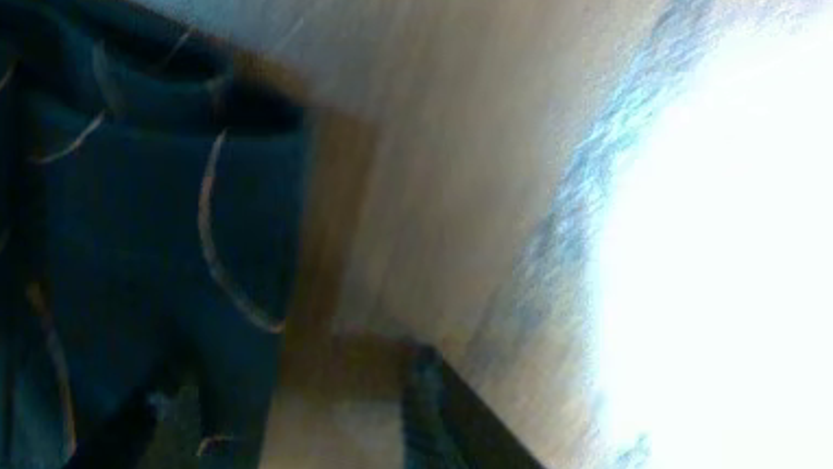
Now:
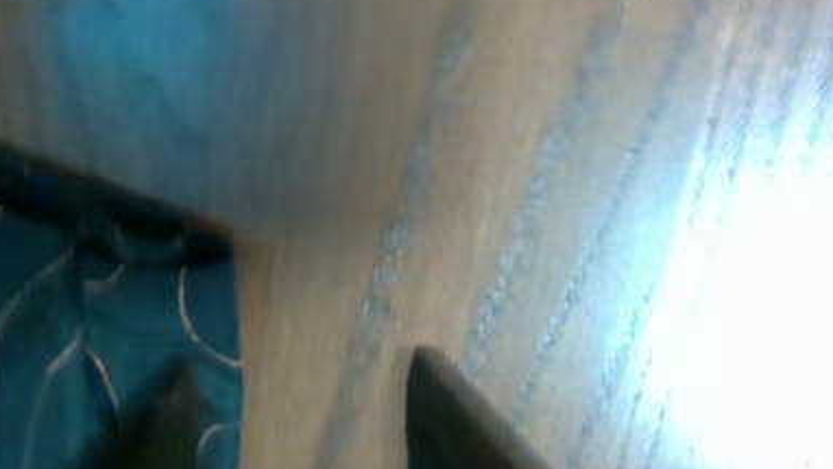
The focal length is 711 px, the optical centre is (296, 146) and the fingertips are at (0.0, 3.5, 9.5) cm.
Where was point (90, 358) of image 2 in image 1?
[19, 288]
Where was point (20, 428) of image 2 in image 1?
out of view
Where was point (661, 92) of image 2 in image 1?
out of view
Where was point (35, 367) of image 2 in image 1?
out of view
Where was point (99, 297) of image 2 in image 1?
[52, 167]
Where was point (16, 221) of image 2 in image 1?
out of view
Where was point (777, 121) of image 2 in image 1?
out of view
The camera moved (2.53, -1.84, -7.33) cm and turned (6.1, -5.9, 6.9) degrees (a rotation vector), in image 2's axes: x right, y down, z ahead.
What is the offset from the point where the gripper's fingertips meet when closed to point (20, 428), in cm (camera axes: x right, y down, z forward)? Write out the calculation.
In image 1: out of view, so can't triangulate
Estimated depth ≈ 18.3 cm
Right of the camera = (x - centre x) * depth / focal length = (20 - 296) * 18.3 / 711 = -7.1 cm
Down from the camera = (y - centre y) * depth / focal length = (428 - 146) * 18.3 / 711 = 7.3 cm
Offset = (right, down, depth) - fingertips = (-7.1, 7.3, 18.3) - (0.0, 3.5, 9.5) = (-7.1, 3.8, 8.8) cm
Would closing now pinch that exact spot? no
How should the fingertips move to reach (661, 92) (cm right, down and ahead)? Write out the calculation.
In image 1: out of view, so can't triangulate
Estimated depth ≈ 13.3 cm
Right of the camera = (x - centre x) * depth / focal length = (661 - 296) * 13.3 / 711 = 6.8 cm
Down from the camera = (y - centre y) * depth / focal length = (92 - 146) * 13.3 / 711 = -1.0 cm
Offset = (right, down, depth) - fingertips = (6.8, -1.0, 13.3) - (0.0, 3.5, 9.5) = (6.8, -4.5, 3.8) cm
Would closing now pinch that exact spot? no
